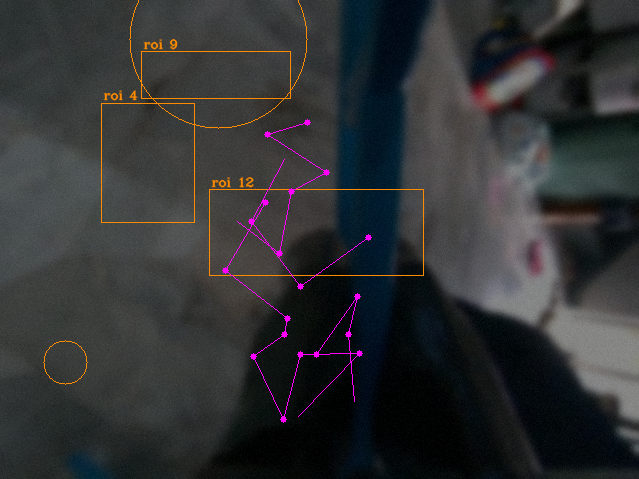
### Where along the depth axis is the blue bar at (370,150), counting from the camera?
approximately 57 mm

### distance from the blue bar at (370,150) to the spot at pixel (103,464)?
approximately 918 mm

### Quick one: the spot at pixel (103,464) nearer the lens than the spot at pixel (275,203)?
yes

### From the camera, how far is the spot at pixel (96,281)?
approximately 728 mm

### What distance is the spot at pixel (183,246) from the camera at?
approximately 839 mm

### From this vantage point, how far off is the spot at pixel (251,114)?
approximately 942 mm

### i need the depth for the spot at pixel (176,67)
approximately 830 mm

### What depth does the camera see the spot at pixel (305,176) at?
approximately 1060 mm

